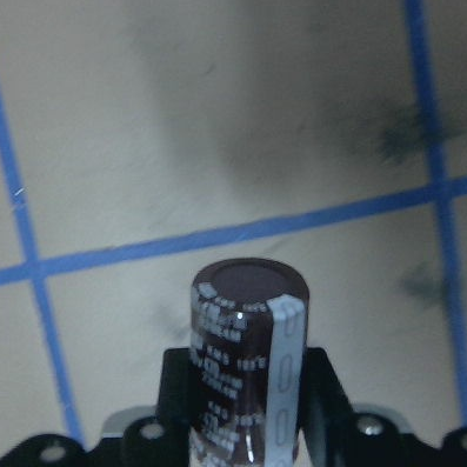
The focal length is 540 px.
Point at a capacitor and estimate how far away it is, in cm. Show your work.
Position in the image: (248, 301)
Edges: (190, 360), (301, 364)
Span in the image = √((301 − 190)² + (364 − 360)²) = 111 px
True span ≈ 2.8 cm
Distance from the camera = focal length × true span / span in the image = 540 × 2.8 / 111 = 13.6 cm
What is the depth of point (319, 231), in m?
0.318
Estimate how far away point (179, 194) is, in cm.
32.0
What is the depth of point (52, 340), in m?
0.340
